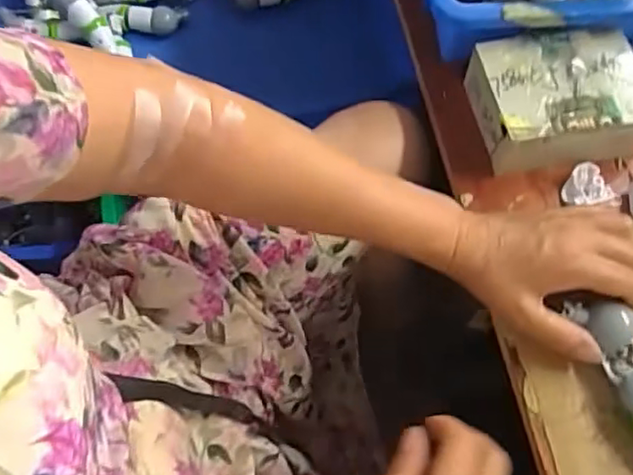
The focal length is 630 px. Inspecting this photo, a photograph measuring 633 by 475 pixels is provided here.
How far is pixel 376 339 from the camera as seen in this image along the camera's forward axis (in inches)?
36.86

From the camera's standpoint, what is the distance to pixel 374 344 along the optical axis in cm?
93.8

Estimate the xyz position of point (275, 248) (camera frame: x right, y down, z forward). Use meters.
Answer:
(-0.030, 0.007, 0.505)

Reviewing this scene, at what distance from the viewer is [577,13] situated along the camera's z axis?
453mm

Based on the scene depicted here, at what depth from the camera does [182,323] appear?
47.3 cm

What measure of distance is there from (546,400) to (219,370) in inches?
9.47

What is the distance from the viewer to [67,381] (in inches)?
9.02

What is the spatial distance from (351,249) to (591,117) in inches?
8.58

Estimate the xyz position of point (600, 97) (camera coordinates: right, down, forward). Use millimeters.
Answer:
(213, -105, 449)

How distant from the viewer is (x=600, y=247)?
1.299 feet

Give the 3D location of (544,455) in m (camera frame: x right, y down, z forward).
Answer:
(0.145, 0.136, 0.397)

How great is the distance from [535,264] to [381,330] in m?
0.556

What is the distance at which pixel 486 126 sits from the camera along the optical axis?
47.8 centimetres

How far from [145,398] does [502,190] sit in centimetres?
29.4

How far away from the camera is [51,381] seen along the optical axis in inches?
8.66

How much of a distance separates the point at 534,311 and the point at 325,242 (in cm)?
18.7

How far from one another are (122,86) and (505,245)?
25.5 cm

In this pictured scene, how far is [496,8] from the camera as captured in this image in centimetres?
44.7
